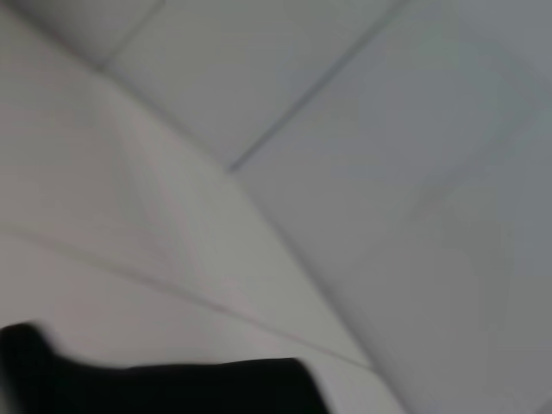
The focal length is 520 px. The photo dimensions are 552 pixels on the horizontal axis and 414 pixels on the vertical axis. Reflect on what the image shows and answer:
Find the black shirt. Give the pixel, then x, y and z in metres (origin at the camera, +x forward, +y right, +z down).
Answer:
(173,387), at (0.357, -0.065, 0.120)

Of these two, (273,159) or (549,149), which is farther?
(273,159)

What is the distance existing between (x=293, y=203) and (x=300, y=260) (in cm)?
12.4

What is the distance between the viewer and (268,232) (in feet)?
3.39

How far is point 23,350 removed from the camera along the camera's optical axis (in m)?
0.28

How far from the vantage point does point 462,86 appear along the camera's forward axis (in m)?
0.98

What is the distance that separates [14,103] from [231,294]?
307 millimetres

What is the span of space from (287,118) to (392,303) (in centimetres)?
46.4

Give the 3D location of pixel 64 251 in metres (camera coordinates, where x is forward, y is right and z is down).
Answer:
(0.395, -0.154, 0.031)

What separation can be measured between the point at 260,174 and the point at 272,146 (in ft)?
0.23

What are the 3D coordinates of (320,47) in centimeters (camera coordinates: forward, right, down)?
(109.0, 10.3, -33.6)

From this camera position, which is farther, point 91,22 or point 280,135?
point 280,135

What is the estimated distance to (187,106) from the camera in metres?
1.07

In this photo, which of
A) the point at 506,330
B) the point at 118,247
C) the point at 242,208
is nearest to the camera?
the point at 118,247

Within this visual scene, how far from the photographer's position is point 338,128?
1087mm

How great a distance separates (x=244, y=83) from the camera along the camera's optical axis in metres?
1.08

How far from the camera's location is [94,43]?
936 millimetres

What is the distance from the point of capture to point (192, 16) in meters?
0.97
